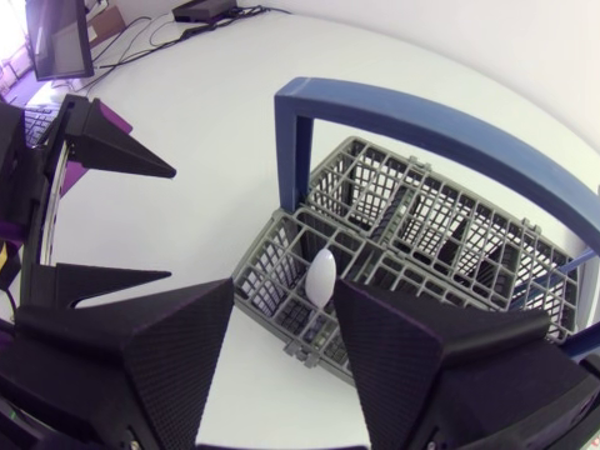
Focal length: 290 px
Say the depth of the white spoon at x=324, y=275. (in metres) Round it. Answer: 0.14
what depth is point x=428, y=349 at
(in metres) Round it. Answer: 0.04
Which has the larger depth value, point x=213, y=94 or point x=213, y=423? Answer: point x=213, y=94
